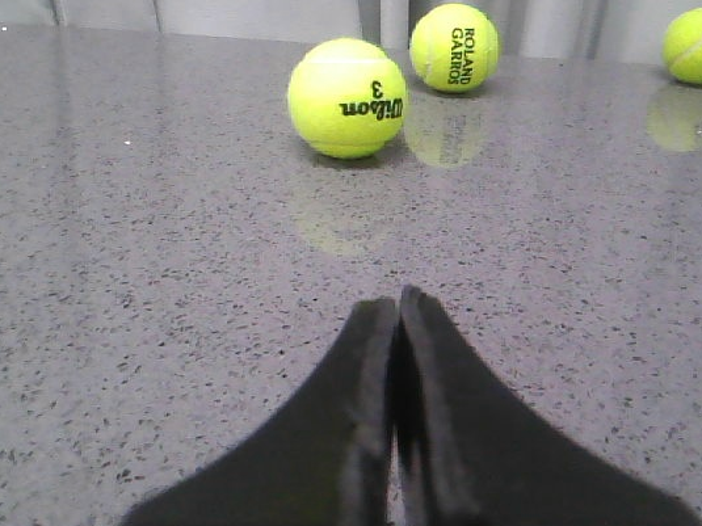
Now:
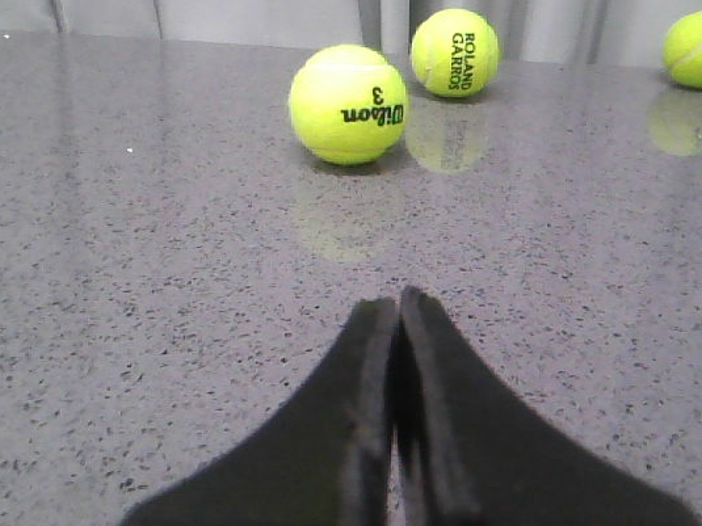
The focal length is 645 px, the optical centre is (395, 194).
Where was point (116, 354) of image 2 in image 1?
[113, 346]
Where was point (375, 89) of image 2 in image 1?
[375, 83]
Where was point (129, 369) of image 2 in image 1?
[126, 360]
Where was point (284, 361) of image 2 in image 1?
[282, 353]
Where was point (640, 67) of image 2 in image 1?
[640, 63]
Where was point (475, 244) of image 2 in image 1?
[474, 238]
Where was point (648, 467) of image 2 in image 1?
[647, 460]
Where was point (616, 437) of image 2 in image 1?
[614, 430]
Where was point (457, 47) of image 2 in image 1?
[456, 42]
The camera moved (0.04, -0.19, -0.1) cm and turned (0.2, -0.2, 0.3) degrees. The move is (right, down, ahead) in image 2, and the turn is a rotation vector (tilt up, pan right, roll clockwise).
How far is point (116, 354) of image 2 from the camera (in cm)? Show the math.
Same point in image 1: (113, 346)
Lens distortion: small
Corrected for the turn = (113, 346) rotated by (-0.2, 0.2, -0.3) degrees = (116, 350)
Disparity in y = 350 - 354 = -4 px, too small to triangulate
Depth: about 22.2 cm
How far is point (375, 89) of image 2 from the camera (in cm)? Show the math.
Same point in image 1: (375, 83)
Lens distortion: small
Corrected for the turn = (375, 83) rotated by (-0.2, 0.2, -0.3) degrees = (377, 85)
Disparity in y = 85 - 89 = -4 px, too small to triangulate
Depth: about 34.3 cm
